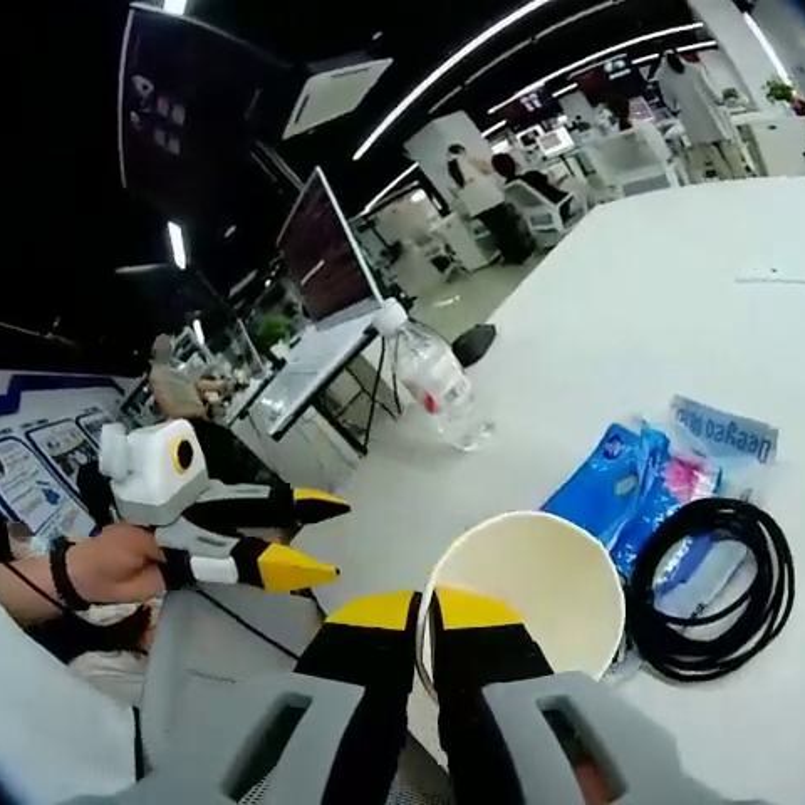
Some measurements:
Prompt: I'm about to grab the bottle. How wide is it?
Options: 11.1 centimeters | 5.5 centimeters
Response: 5.5 centimeters

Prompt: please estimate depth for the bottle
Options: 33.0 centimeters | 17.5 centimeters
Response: 33.0 centimeters

